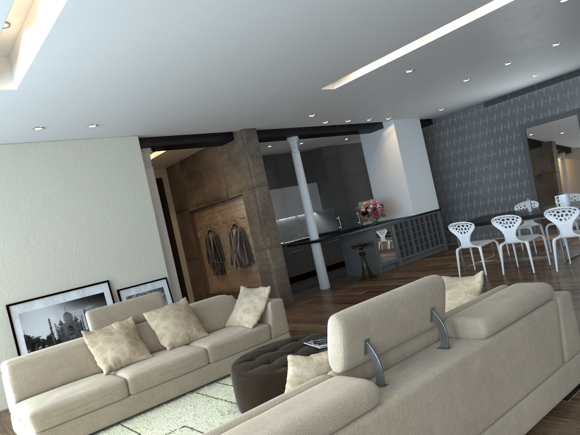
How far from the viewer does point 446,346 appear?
2503 mm

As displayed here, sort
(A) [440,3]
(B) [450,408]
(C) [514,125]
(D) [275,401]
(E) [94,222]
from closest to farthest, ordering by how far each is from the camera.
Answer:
(D) [275,401] → (B) [450,408] → (A) [440,3] → (E) [94,222] → (C) [514,125]

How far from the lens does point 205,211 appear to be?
31.6ft

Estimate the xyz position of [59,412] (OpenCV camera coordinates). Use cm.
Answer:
(-180, 152, 392)

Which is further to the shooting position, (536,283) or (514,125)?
(514,125)

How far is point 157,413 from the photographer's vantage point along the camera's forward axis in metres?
4.27

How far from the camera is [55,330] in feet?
19.4

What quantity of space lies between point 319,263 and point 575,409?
21.6 ft

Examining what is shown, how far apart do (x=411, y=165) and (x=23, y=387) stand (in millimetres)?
8496

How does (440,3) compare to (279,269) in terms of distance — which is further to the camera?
(279,269)

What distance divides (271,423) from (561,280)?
5.35 m

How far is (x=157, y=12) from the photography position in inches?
138

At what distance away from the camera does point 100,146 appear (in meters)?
6.65

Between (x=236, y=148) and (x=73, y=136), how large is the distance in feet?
8.95

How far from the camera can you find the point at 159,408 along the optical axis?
4396 millimetres

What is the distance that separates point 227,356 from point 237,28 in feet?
9.88

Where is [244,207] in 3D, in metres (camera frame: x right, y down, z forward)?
(-0.77, -0.17, 8.61)

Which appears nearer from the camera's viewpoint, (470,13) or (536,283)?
(536,283)

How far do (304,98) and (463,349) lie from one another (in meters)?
5.11

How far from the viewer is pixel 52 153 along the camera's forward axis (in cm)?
627

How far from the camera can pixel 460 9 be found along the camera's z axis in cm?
477

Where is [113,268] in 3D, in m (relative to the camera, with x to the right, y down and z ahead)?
(-2.29, 0.67, 6.53)

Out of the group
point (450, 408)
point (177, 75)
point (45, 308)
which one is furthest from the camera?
point (45, 308)
